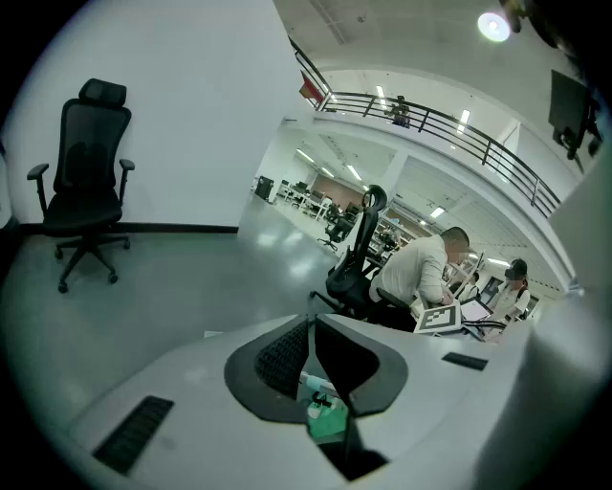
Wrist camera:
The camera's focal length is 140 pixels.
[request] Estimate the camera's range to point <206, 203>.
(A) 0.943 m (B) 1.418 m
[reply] A
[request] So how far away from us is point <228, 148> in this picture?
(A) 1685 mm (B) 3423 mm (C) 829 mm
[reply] C
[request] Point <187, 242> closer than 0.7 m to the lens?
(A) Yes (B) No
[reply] B
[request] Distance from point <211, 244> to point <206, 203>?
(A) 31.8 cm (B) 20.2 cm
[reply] A
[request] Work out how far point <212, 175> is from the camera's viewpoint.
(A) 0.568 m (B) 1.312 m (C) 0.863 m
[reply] C
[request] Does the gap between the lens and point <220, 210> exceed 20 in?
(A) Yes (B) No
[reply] A
